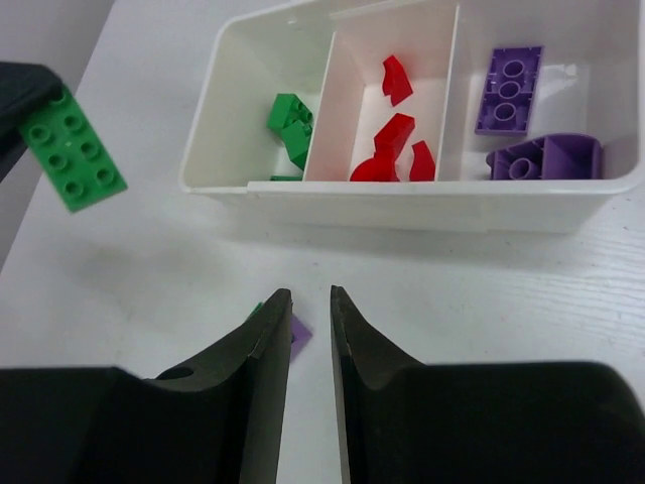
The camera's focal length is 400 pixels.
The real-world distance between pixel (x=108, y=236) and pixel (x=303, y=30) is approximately 31.6 centimetres.
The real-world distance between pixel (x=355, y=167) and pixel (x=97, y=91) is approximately 43.5 centimetres.
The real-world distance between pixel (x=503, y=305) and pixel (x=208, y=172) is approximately 22.5 centimetres.
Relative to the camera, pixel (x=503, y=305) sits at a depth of 25.1 centimetres.
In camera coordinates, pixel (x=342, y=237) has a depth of 31.5 centimetres.
